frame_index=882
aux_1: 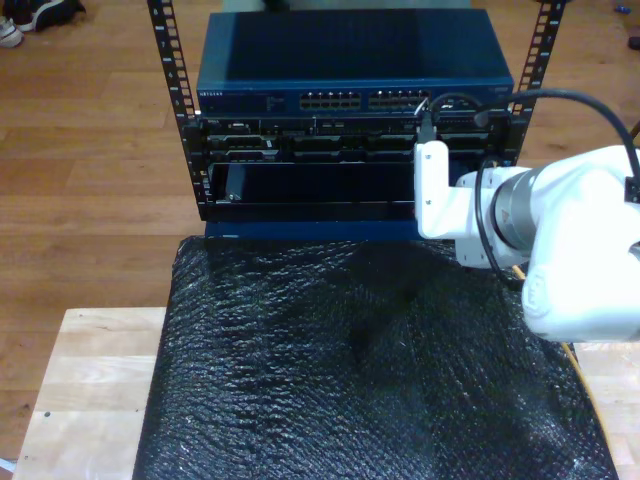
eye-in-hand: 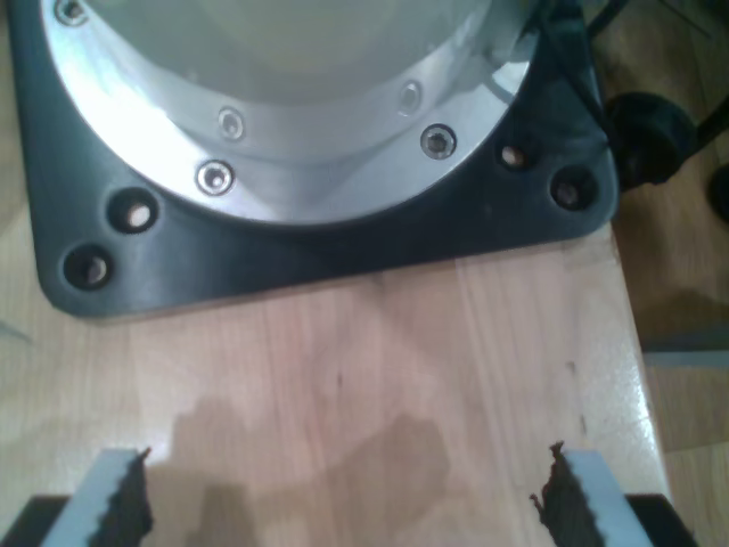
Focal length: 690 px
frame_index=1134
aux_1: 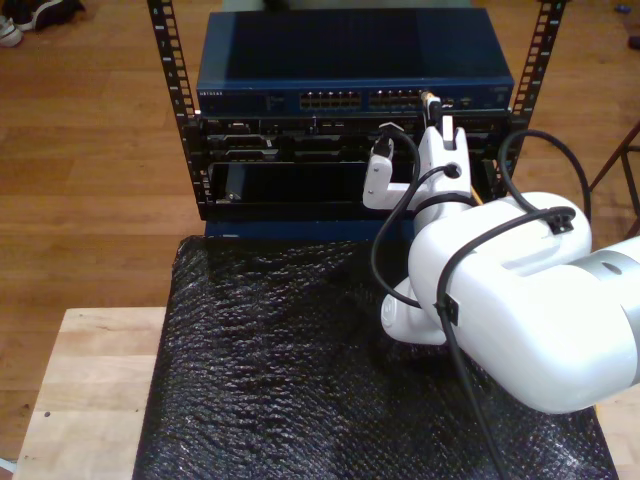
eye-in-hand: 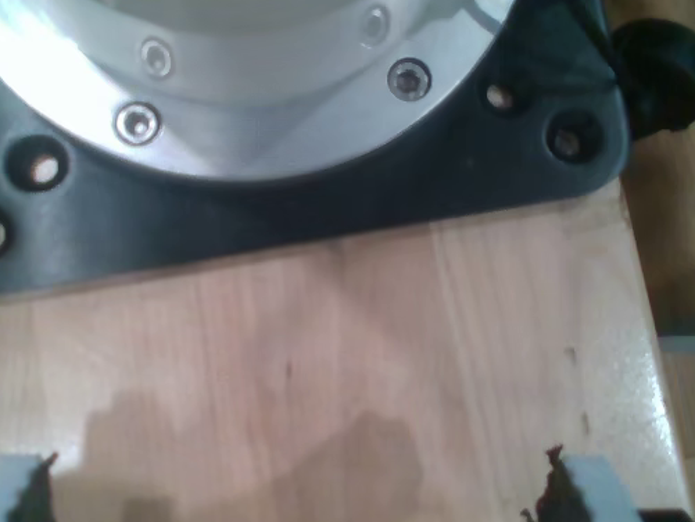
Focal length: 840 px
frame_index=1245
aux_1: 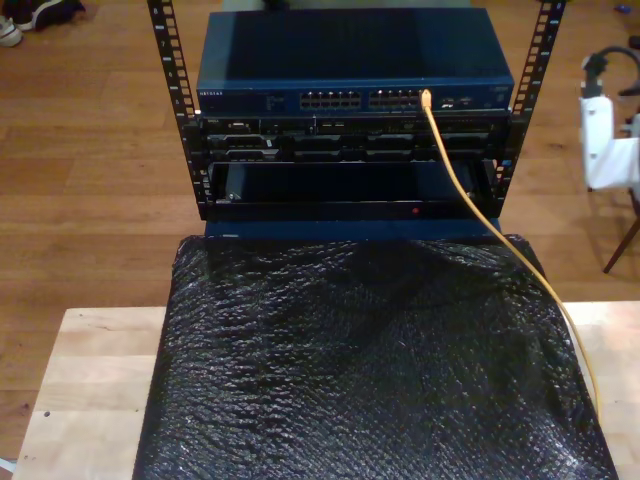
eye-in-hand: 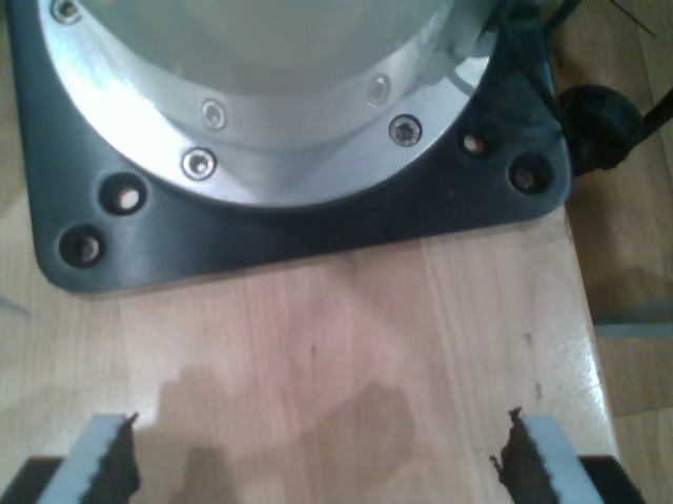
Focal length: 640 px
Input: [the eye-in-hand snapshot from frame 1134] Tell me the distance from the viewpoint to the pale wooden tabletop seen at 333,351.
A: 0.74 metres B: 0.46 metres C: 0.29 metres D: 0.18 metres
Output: D
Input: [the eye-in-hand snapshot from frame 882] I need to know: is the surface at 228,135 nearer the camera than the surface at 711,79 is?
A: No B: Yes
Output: B
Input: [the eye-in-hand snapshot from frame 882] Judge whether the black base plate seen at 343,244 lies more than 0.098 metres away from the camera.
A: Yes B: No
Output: A
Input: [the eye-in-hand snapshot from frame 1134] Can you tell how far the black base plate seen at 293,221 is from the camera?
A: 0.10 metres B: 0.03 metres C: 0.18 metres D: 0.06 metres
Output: C
